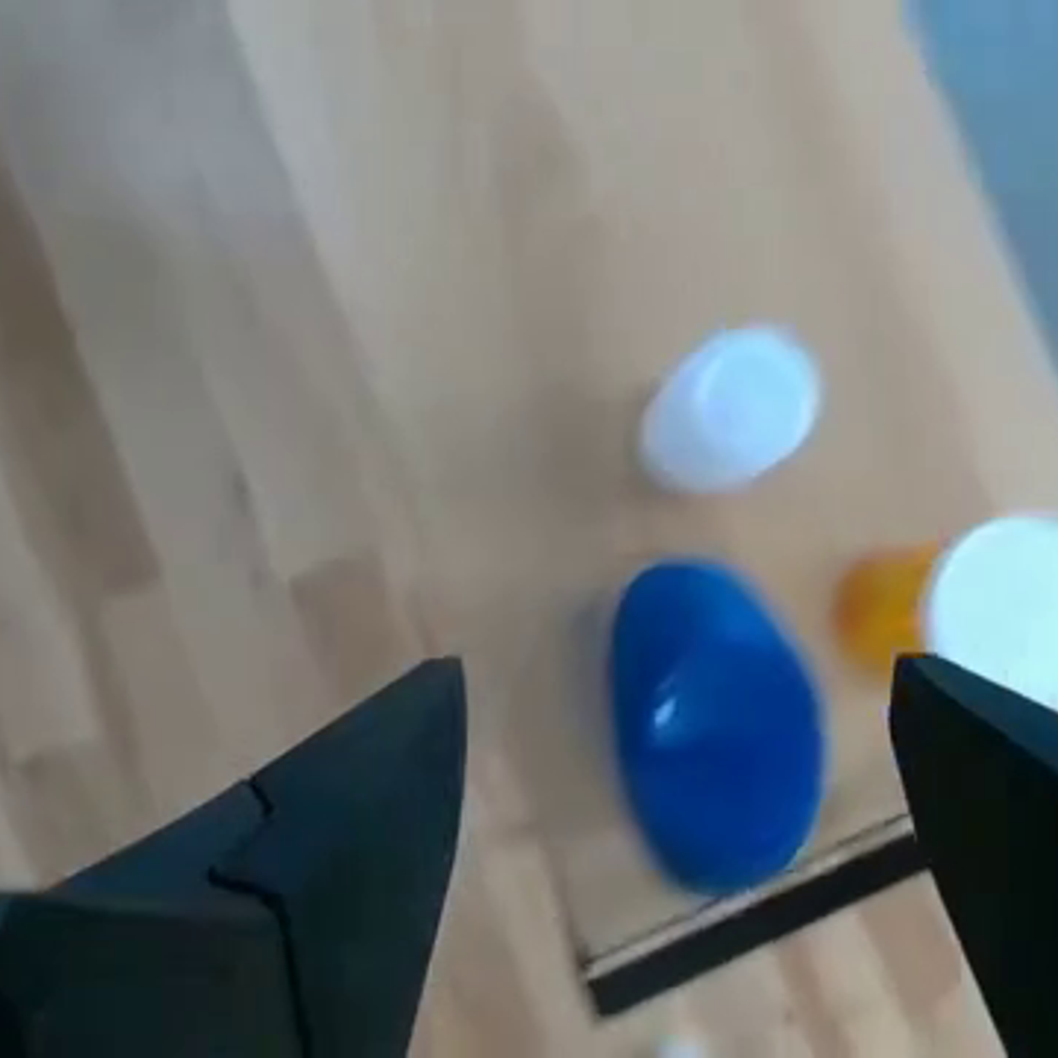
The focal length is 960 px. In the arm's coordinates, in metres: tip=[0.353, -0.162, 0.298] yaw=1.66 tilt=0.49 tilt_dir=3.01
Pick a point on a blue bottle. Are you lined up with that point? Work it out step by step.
Blue bottle: at (718, 733)
Where the gripper would land: (612, 670)
Error right in the picture ≈ 0.018 m
Error up in the picture ≈ -0.011 m
Picture right, in the arm's axes = (cos(yaw), sin(yaw)) = (cos(1.66), sin(1.66)) = (-0.089, 0.996)
Picture up, in the arm's axes = (-sin(yaw), cos(yaw)) = (-0.996, -0.089)
Move = error right * picture right + error up * picture up = 0.018 * (-0.089, 0.996) + (-0.011) * (-0.996, -0.089) = (0.009, 0.019) m
Target = tip + move = (0.353, -0.162) + (0.009, 0.019) = (0.362, -0.143) m
Length of the move = sqrt(0.009^2 + 0.019^2) = 0.021 m
Lined up (within 0.02 m)? 0.021 >= 0.02, so no
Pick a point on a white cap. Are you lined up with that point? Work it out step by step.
White cap: at (733, 412)
Where the gripper would land: (612, 670)
Error right in the picture ≈ 0.029 m
Error up in the picture ≈ 0.058 m
Picture right, in the arm's axes = (cos(yaw), sin(yaw)) = (cos(1.66), sin(1.66)) = (-0.089, 0.996)
Picture up, in the arm's axes = (-sin(yaw), cos(yaw)) = (-0.996, -0.089)
Move = error right * picture right + error up * picture up = 0.029 * (-0.089, 0.996) + 0.058 * (-0.996, -0.089) = (-0.060, 0.024) m
Target = tip + move = (0.353, -0.162) + (-0.060, 0.024) = (0.293, -0.138) m
Length of the move = sqrt((-0.060)^2 + 0.024^2) = 0.065 m
Lined up (within 0.02 m)? 0.065 >= 0.02, so no
